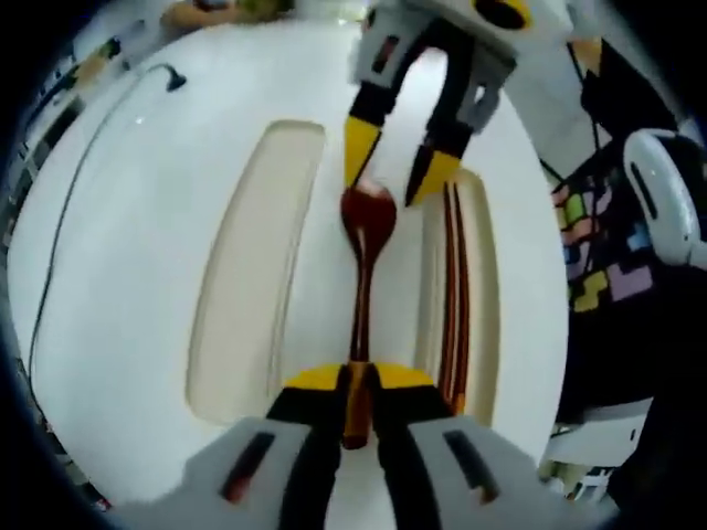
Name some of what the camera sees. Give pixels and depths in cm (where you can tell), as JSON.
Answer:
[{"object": "round white desk", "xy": [122, 232]}, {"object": "case", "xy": [227, 287], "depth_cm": 12.2}]

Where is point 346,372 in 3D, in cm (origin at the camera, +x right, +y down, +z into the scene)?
(-0.6, 5.0, 9.6)

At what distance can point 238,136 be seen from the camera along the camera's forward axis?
16.7cm

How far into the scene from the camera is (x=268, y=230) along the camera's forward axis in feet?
0.463

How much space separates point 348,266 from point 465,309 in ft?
0.280

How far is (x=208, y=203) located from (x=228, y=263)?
5.3 cm

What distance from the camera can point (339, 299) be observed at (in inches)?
5.30

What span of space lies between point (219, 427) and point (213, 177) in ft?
0.578

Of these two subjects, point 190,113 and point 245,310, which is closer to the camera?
point 245,310

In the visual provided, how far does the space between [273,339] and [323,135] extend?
0.561 ft

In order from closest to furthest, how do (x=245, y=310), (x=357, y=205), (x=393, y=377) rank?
(x=393, y=377) → (x=245, y=310) → (x=357, y=205)

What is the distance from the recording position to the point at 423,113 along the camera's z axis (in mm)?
238

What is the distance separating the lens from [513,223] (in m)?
0.196

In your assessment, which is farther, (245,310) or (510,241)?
(510,241)

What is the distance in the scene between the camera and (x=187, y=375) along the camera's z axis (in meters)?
0.096

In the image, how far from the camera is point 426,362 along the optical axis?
0.424 ft

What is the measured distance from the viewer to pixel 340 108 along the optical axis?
20.7cm

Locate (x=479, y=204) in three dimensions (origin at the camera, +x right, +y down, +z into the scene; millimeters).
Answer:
(103, -49, 176)
